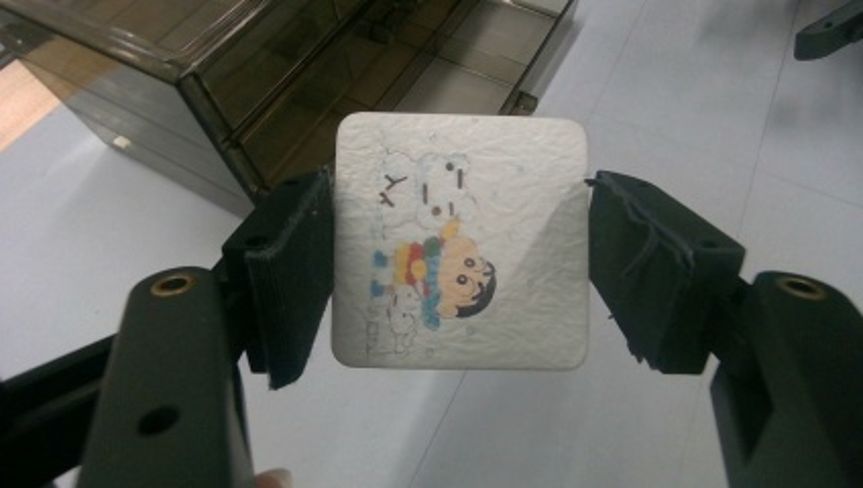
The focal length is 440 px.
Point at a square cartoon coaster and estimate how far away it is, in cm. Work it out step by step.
Location: (458, 295)
Endpoints: (336, 240), (587, 240)
Size in the image = 587 - 336 = 251 px
Real size ≈ 6.0 cm
Depth = focal length * real size / size in the image = 440 * 6.0 / 251 = 10.5 cm
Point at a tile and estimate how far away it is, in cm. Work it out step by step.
Location: (693, 78)
Endpoints: (629, 43), (774, 83)
Size in the image = sqrt((774 - 629)^2 + (83 - 43)^2) = 150 px
Real size ≈ 9.0 cm
Depth = focal length * real size / size in the image = 440 * 9.0 / 150 = 26.4 cm
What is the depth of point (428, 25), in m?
0.280
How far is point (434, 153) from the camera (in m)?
0.108
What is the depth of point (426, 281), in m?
0.105
